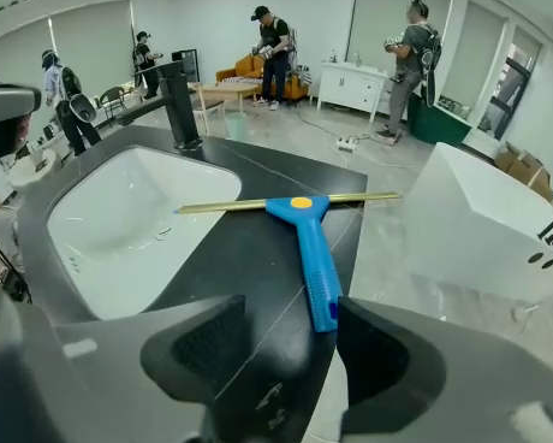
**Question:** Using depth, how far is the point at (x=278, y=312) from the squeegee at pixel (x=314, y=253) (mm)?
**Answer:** about 70 millimetres

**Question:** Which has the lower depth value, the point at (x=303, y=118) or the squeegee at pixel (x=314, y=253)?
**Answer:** the squeegee at pixel (x=314, y=253)

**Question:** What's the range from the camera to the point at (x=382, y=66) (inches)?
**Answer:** about 87.3 inches

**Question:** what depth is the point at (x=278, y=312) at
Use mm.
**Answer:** about 174 millimetres

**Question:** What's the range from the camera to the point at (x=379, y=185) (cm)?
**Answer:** about 146.8 centimetres

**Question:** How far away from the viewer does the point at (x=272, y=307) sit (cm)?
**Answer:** about 17.6 centimetres

